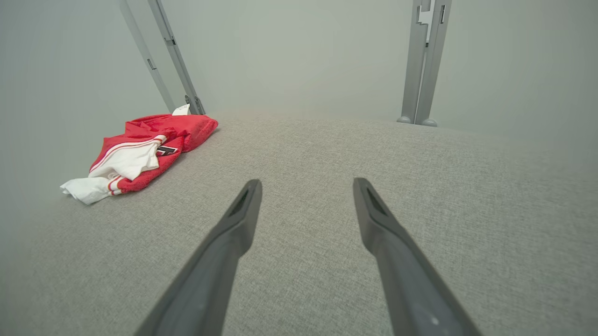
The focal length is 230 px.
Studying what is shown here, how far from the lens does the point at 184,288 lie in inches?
2.35

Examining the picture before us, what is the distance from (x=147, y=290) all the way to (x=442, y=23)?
672mm

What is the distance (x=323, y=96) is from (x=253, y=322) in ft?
2.264

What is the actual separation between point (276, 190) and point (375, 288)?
13.8cm

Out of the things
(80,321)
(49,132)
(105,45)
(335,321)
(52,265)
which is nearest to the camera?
(335,321)

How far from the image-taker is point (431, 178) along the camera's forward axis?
236mm

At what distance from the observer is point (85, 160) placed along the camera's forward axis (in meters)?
0.690

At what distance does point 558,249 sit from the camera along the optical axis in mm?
159

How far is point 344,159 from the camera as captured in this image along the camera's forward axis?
285 mm

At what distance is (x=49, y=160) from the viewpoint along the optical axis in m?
0.621

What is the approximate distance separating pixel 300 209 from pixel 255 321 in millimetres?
101

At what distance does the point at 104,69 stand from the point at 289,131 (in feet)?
2.276

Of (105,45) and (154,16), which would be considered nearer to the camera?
(105,45)

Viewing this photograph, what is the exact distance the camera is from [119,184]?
29.3 centimetres

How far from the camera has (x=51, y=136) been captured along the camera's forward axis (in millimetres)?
614

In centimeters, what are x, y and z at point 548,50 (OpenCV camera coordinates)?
(47.8, -22.6, 41.4)

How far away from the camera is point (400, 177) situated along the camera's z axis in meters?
0.243

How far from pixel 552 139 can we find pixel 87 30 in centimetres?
121.6

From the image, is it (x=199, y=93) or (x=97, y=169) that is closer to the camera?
(x=97, y=169)

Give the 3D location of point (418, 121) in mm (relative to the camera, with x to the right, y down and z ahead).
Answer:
(331, -128, 632)

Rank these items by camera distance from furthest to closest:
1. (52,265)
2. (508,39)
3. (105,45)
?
(105,45), (508,39), (52,265)

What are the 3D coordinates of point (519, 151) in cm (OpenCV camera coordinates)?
(25.9, -1.9, 26.3)

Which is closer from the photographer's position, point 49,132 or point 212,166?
point 212,166
